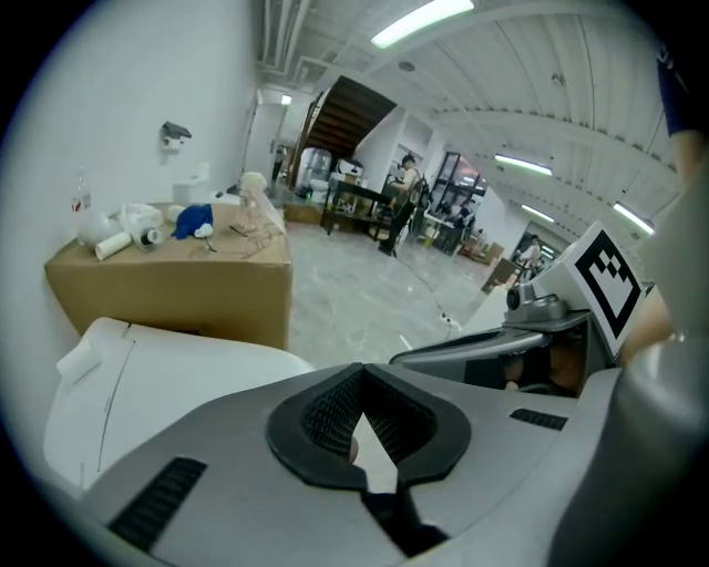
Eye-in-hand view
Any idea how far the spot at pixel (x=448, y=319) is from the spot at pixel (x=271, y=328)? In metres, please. 1.634 m
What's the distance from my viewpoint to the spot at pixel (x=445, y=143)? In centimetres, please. 316.0 cm
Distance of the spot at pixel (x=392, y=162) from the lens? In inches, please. 121.9 in
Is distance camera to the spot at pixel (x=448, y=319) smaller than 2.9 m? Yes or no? Yes
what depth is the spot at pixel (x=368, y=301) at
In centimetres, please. 149.2 cm
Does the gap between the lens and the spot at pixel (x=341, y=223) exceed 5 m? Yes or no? No
